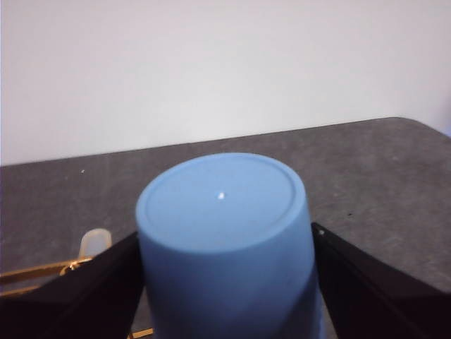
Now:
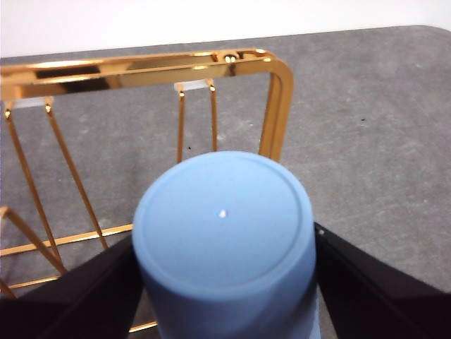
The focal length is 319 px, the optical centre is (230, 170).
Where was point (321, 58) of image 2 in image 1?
[310, 154]
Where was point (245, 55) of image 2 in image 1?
moved
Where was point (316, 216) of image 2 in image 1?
hidden
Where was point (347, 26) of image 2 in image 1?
[331, 122]
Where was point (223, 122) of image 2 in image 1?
hidden
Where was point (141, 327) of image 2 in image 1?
out of view
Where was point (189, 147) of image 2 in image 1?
hidden
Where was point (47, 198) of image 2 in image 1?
hidden
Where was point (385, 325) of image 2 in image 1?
on the gripper
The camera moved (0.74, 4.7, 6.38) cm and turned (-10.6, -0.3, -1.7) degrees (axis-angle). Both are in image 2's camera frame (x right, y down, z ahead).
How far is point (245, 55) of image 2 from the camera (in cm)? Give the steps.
In image 1: it moved, so can't triangulate
Depth by eye ≈ 11.9 cm
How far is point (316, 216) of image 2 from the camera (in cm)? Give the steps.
In image 1: hidden, so can't triangulate
Depth by eye ≈ 29.6 cm
